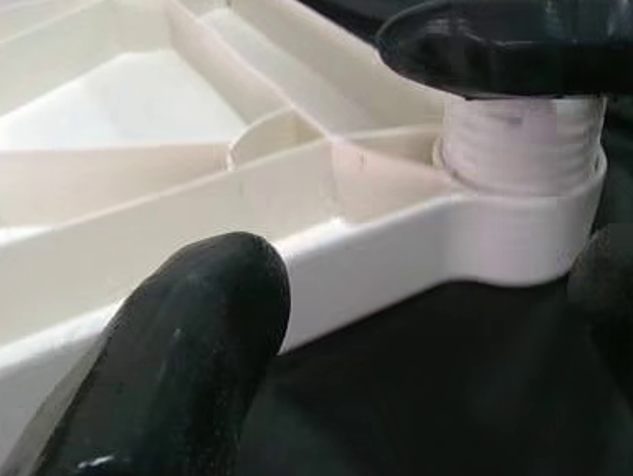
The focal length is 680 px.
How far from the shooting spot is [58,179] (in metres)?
0.237

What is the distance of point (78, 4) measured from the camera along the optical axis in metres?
0.362

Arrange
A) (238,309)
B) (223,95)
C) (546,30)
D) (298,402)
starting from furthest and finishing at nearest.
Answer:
(223,95) > (298,402) > (546,30) > (238,309)

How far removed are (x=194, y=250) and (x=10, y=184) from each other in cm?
17.9

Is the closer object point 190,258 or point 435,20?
point 190,258

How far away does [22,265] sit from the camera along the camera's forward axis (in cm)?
18.2

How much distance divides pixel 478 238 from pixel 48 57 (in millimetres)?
248

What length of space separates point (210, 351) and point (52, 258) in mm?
127

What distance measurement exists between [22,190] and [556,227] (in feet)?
0.591

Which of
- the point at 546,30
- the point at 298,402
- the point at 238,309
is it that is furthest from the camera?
the point at 298,402

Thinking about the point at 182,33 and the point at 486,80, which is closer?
the point at 486,80

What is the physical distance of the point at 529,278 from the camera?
20.6 centimetres

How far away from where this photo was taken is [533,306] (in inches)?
8.06

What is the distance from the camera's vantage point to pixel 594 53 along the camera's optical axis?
0.147m

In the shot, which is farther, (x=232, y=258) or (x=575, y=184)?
(x=575, y=184)

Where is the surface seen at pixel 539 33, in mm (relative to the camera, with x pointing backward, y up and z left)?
(-148, 46, -50)

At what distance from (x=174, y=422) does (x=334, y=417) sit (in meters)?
0.124

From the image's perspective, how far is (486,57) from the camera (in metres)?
0.154

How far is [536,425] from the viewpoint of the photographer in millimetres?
171

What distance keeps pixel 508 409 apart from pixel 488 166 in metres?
0.067

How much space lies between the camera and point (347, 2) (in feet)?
1.269

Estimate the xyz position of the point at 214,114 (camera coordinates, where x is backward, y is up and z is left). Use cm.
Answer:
(-30.9, 5.6, 4.7)

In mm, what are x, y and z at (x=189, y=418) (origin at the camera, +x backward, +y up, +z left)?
(-65, -17, 12)
